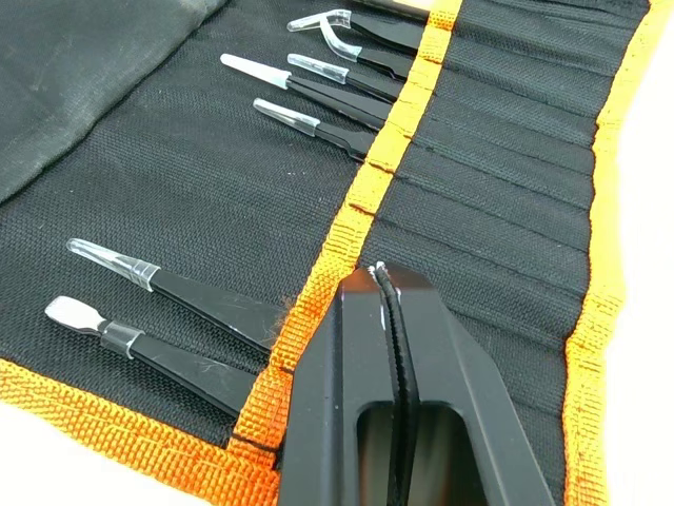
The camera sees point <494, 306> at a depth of 0.102 metres.
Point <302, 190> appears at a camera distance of 0.120 metres.
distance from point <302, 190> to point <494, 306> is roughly 0.061 metres
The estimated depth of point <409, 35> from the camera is 0.152 metres.
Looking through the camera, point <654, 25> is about 0.153 metres away.
